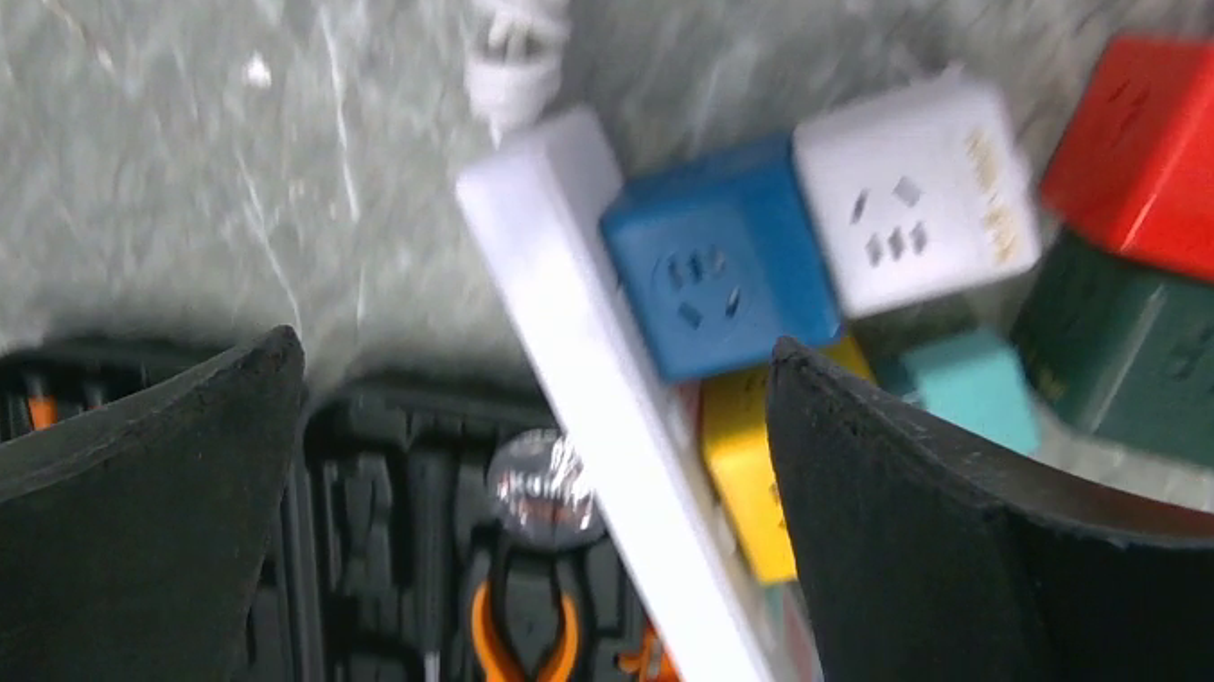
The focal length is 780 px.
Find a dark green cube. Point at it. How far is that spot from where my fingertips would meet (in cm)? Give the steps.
Where the fingertips would meet: at (533, 347), depth ≈ 14.9 cm
Dark green cube: at (1168, 359), depth ≈ 22.4 cm
Forward = object depth − fingertip depth = 22.4 − 14.9 = 7.5 cm
Right of the fingertips ≈ 18.3 cm
Down from the fingertips ≈ 1.3 cm
Total distance = √(forward² + right² + down²) = √(7.5² + 18.3² + 1.3²) = 19.8 cm
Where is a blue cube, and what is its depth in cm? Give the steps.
Pixel: (708, 223)
Edges: (625, 290), (814, 236)
Span in pixels = √((814 − 625)² + (290 − 236)²) = 197 px
Actual span ≈ 5.8 cm
Distance from the camera = focal length × actual span ÷ span in pixels = 780 × 5.8 ÷ 197 = 23.0 cm
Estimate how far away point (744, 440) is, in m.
0.253
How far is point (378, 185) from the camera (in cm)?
31.3
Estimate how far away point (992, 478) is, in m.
0.081
